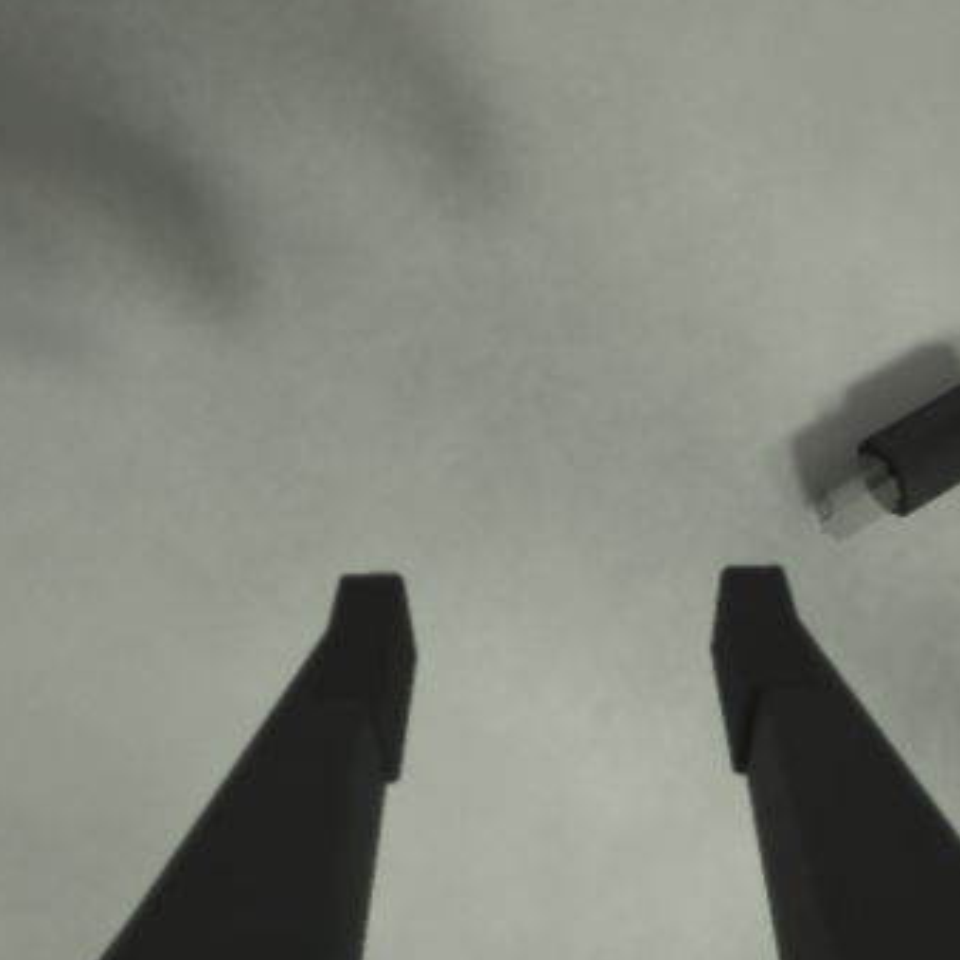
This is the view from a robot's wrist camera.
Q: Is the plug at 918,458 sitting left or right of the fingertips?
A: right
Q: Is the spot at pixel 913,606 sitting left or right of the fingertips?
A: right
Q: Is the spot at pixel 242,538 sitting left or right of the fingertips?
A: left
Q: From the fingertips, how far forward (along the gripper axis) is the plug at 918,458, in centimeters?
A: 6.2 centimeters
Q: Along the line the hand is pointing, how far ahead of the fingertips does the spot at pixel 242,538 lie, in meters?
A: 0.035 meters
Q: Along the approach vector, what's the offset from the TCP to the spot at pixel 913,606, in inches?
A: 2.6 inches
